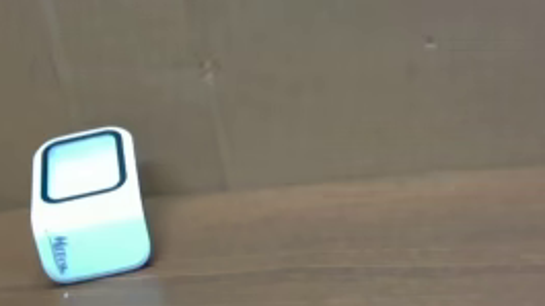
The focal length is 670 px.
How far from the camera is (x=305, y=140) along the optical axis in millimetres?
627

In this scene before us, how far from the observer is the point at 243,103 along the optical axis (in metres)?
0.622

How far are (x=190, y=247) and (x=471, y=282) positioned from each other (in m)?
0.222

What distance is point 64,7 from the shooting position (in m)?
0.613

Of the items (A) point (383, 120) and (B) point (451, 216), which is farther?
(A) point (383, 120)

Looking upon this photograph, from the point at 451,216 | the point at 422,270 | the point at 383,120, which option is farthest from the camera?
the point at 383,120

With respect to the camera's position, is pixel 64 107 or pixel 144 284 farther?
pixel 64 107

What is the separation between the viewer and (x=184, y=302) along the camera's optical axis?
0.470 meters

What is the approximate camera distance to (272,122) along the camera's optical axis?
625 millimetres

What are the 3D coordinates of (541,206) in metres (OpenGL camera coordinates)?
(0.202, -0.042, -0.534)

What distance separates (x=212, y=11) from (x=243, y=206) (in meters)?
0.175

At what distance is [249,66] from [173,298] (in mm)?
231

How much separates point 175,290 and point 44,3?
1.010 ft

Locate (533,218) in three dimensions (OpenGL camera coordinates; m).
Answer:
(0.190, -0.050, -0.516)

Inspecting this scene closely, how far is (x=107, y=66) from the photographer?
24.75 inches

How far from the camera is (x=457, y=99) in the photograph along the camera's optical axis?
1.945 feet

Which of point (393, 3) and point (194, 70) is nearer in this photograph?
point (393, 3)

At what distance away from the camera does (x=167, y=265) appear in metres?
0.527

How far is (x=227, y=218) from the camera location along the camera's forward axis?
1.938 ft

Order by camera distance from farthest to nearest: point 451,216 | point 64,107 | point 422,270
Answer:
1. point 64,107
2. point 451,216
3. point 422,270

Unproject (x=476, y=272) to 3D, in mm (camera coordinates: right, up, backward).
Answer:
(134, -81, -460)

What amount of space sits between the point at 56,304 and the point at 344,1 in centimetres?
33.9

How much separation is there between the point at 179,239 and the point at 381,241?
0.557 ft
